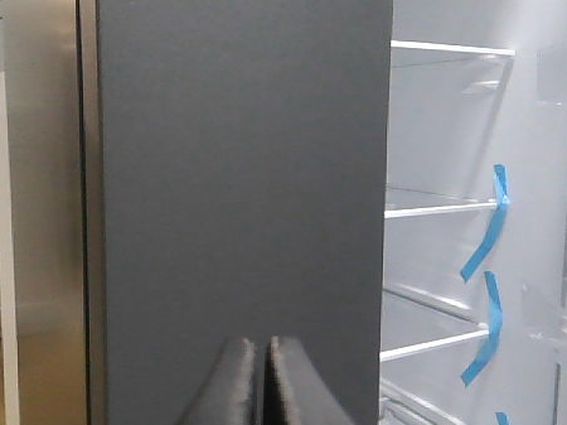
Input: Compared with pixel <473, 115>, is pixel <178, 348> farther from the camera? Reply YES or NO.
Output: NO
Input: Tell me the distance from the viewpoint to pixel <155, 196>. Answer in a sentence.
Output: The camera is 65.6 centimeters from pixel <155, 196>.
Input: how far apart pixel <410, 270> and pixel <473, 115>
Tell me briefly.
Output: Estimated: 33.5 centimeters.
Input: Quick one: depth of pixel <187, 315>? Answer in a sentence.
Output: It's roughly 68.6 centimeters from the lens.
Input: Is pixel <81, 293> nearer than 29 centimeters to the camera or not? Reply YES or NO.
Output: NO
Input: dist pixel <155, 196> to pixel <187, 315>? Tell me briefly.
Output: Best guess: 13.8 centimeters.
